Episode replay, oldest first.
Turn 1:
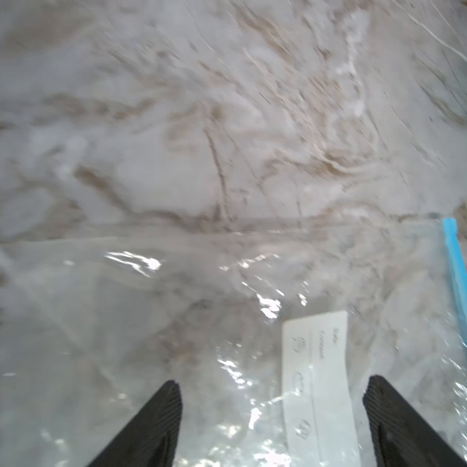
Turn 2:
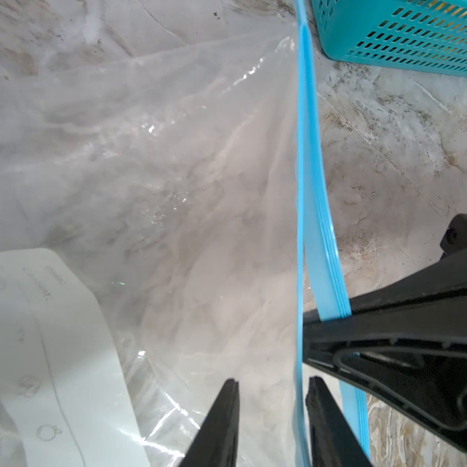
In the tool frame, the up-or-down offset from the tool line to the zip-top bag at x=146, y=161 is 5 centimetres up.
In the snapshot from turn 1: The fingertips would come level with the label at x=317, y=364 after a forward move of 7 centimetres.
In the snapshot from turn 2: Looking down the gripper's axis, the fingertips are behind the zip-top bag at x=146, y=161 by 13 centimetres.
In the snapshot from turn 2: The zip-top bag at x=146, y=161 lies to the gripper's left.
